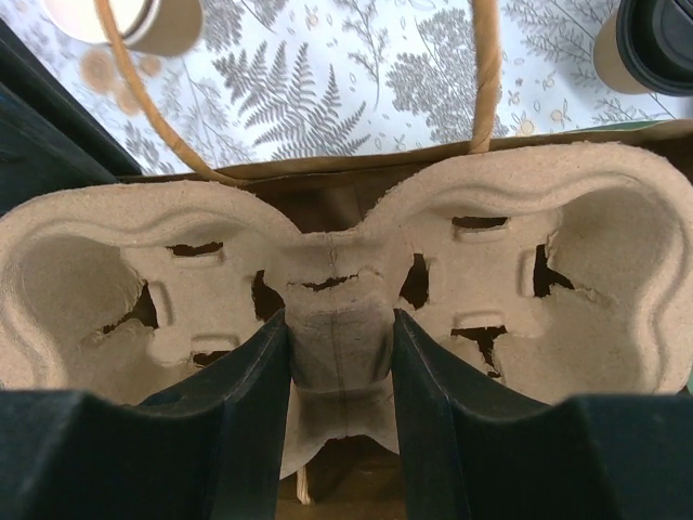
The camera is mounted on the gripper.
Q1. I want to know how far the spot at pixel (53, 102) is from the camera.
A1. 124 mm.

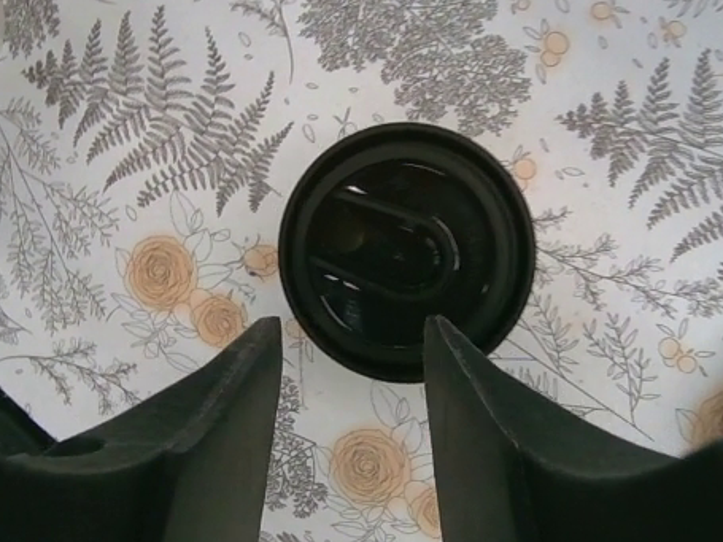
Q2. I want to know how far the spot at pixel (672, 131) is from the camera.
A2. 281 mm.

